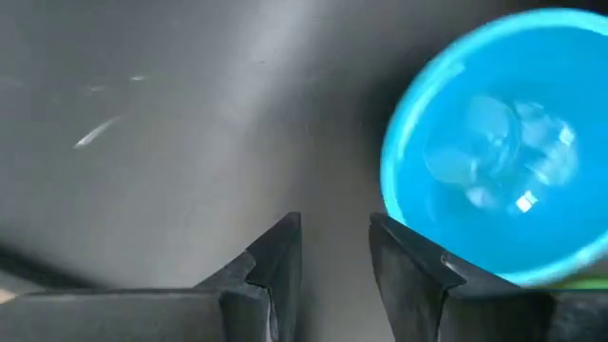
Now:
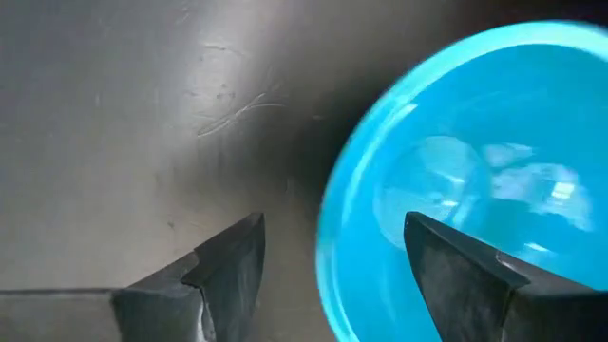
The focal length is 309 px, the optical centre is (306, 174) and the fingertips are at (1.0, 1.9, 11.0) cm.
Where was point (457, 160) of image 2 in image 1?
[494, 117]
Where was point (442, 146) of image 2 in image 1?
[483, 107]
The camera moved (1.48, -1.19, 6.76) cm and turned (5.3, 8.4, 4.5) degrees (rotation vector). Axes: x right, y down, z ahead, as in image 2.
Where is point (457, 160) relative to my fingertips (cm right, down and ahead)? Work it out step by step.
In image 1: (494, 117)
Lens distortion: small, but the point shifts too little to triangulate reliably
Depth ≈ 14.6 cm
Right of the camera = (x − centre x) × depth / focal length = (457 − 306) × 14.6 / 309 = 7.1 cm
Down from the camera = (y − centre y) × depth / focal length = (160 − 174) × 14.6 / 309 = -0.7 cm
Offset = (right, down, depth) − fingertips = (7.1, -0.7, 14.6) − (1.0, 1.9, 11.0) = (6.1, -2.6, 3.6) cm
Between the fingers? no
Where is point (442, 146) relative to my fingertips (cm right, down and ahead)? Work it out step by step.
In image 1: (483, 107)
Lens distortion: small, but the point shifts too little to triangulate reliably
Depth ≈ 14.3 cm
Right of the camera = (x − centre x) × depth / focal length = (442 − 306) × 14.3 / 309 = 6.3 cm
Down from the camera = (y − centre y) × depth / focal length = (146 − 174) × 14.3 / 309 = -1.3 cm
Offset = (right, down, depth) − fingertips = (6.3, -1.3, 14.3) − (1.0, 1.9, 11.0) = (5.3, -3.2, 3.3) cm
Between the fingers? no
